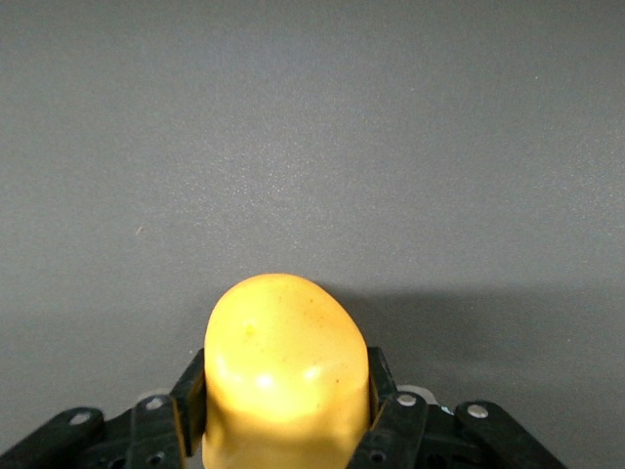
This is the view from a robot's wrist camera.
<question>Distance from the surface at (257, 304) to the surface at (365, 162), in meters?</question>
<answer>The distance is about 0.082 m.</answer>
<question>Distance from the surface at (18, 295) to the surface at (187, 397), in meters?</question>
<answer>The distance is about 0.119 m.</answer>
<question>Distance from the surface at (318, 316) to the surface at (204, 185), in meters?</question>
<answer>The distance is about 0.086 m.</answer>
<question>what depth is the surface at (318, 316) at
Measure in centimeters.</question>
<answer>Somewhere near 13.6 cm.</answer>
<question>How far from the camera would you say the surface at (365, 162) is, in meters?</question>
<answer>Somewhere near 0.173 m.</answer>
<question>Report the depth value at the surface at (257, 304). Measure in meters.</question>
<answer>Around 0.136 m.</answer>
